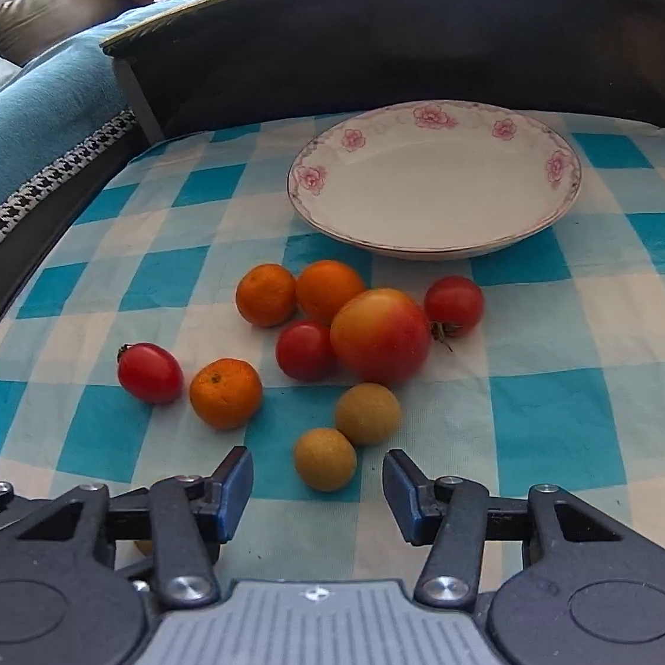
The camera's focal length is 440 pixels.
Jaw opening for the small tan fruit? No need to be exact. Best guess: 24 mm.
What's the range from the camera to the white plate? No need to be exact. 289 mm.
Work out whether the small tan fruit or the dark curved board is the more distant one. The dark curved board is deeper.
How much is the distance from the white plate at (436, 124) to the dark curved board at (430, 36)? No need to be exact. About 86 mm, straight-line.
